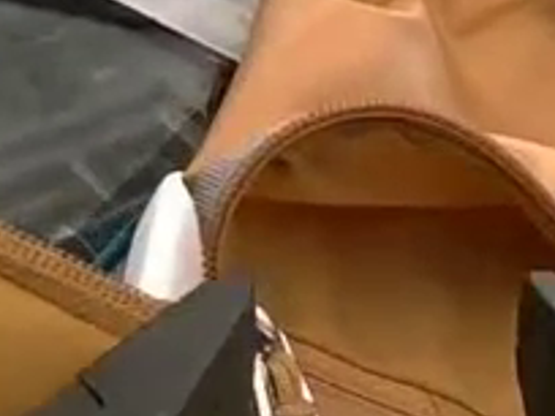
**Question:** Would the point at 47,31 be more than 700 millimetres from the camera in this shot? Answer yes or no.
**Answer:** No.

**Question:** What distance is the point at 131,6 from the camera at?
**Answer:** 31 centimetres.

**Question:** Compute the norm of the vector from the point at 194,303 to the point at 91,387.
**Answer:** 2 centimetres.

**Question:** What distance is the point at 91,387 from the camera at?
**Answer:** 7 centimetres.

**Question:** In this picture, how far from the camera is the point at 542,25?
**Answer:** 33 centimetres.

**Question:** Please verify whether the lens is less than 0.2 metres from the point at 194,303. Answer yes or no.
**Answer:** Yes.

